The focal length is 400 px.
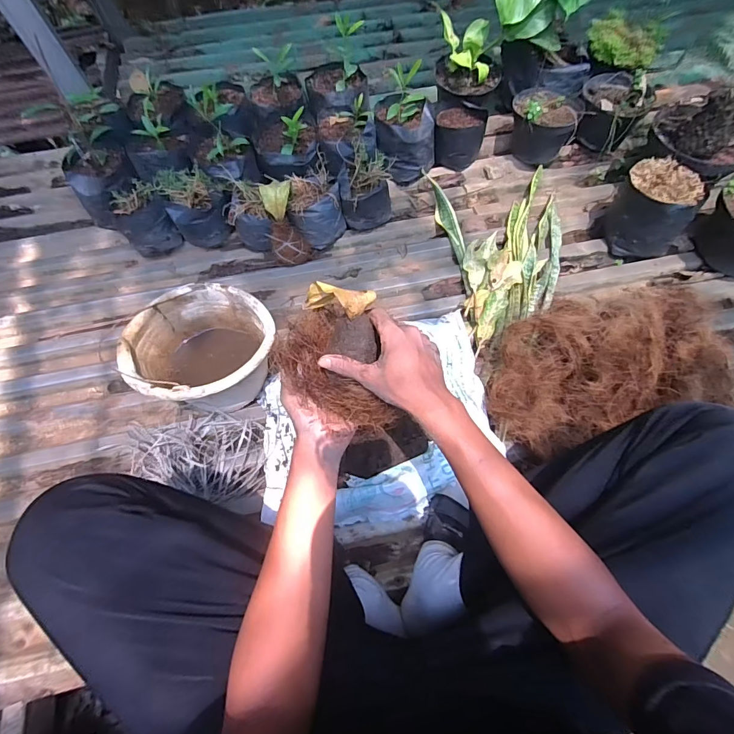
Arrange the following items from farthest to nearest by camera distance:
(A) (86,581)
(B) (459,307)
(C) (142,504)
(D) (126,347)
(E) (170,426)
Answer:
(B) (459,307) → (E) (170,426) → (D) (126,347) → (C) (142,504) → (A) (86,581)

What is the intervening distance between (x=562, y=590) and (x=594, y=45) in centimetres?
125.2

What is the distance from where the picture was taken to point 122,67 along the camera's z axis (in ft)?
4.010

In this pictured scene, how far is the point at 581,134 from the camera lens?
39.46 inches

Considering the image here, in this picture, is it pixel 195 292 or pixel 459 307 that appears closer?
pixel 195 292

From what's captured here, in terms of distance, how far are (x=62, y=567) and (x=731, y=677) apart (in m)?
0.891

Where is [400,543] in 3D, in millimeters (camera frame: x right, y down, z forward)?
(58, 301, 714)

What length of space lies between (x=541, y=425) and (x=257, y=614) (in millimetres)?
498

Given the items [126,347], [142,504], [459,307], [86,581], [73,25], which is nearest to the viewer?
[86,581]

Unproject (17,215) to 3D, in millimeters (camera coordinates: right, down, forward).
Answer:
(-911, -401, 1039)

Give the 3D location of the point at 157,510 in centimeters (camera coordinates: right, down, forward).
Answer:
(-21.4, 14.5, 42.7)

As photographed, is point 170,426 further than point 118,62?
No

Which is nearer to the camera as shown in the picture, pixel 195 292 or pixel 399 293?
pixel 195 292

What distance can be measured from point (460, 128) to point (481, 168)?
124mm

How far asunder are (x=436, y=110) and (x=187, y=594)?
1.094 meters

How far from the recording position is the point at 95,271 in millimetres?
948

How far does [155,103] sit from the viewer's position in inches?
37.98

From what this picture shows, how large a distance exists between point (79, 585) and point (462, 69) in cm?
122.8

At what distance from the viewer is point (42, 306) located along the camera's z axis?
936 millimetres

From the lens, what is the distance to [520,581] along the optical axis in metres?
0.388

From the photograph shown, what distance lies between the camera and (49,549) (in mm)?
380

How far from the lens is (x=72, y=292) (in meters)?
0.941

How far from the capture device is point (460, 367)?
0.751 metres
